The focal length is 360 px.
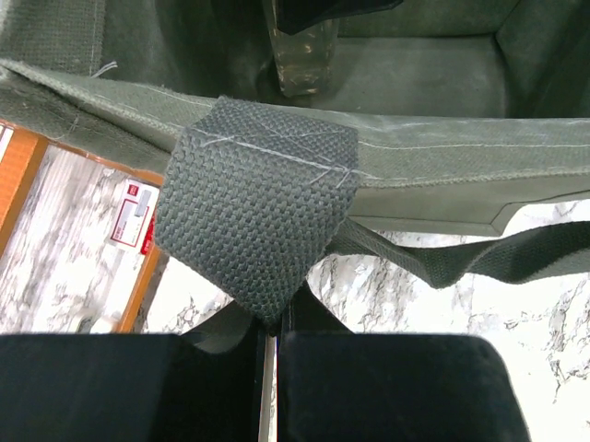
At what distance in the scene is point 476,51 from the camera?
353mm

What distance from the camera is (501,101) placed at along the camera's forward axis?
352 millimetres

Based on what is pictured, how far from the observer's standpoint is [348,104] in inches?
14.33

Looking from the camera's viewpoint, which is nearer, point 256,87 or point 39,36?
point 39,36

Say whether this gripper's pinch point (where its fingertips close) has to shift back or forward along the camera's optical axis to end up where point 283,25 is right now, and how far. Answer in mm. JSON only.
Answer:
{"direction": "forward", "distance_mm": 54}

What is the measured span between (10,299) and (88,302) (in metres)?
0.09

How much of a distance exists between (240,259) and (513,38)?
1.139ft

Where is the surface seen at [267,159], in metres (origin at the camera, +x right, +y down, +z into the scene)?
(-0.007, -0.014, 0.078)

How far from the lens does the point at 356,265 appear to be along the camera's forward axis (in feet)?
1.17

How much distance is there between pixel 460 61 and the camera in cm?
35.6

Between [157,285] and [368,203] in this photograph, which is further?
[157,285]

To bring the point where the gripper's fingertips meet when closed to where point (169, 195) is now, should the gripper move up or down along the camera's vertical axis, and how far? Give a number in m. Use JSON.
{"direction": "up", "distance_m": 0.025}

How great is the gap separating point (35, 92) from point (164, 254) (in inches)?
11.86

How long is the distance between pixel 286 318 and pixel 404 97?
33.0 cm

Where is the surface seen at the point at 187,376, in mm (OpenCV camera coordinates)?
(-11, 15, 36)

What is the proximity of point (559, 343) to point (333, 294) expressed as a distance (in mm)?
217

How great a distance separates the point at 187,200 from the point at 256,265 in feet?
0.07

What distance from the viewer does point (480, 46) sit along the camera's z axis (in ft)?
1.15

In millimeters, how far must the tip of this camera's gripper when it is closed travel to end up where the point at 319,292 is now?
216

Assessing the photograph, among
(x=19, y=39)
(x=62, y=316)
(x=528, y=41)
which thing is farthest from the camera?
(x=62, y=316)

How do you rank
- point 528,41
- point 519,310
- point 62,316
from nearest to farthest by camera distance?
point 528,41 → point 519,310 → point 62,316

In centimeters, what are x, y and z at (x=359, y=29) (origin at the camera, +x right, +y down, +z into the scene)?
(6.0, -19.6, 35.6)

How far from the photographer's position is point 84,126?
104 mm

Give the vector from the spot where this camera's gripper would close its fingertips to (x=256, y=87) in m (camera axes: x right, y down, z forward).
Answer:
(-0.027, -0.131, 0.145)

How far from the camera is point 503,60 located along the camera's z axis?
1.107ft

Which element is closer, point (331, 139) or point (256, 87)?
point (331, 139)

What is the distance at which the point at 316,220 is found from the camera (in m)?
0.08
